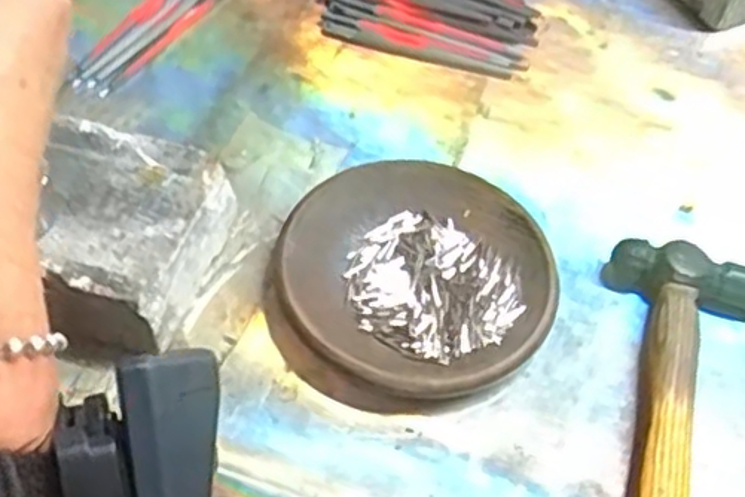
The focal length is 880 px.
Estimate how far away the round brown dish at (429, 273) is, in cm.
36.5
